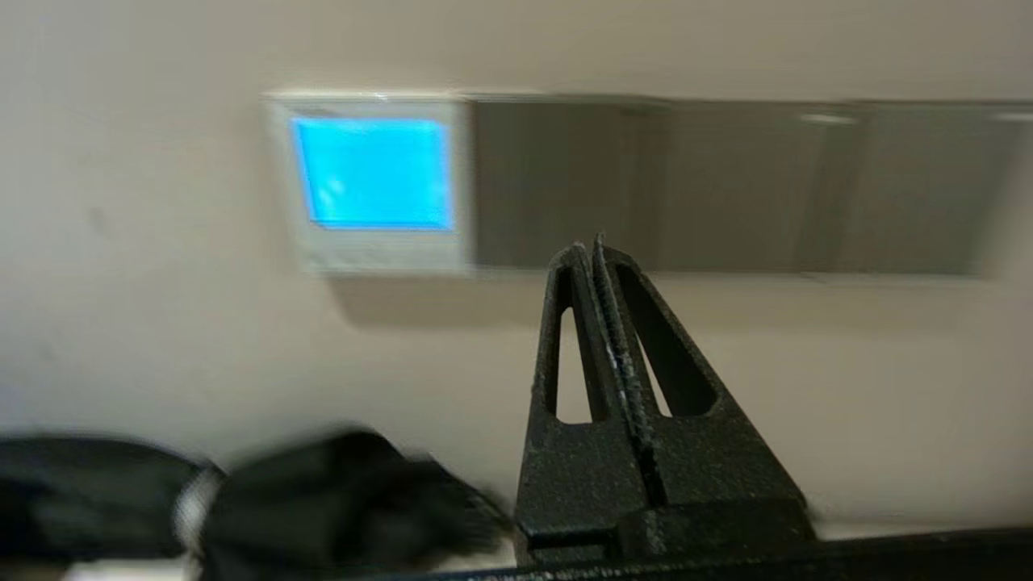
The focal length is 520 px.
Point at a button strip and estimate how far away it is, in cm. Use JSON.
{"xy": [380, 251], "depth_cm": 25.3}
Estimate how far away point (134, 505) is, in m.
0.30
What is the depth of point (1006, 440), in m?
0.32
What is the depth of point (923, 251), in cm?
25.0
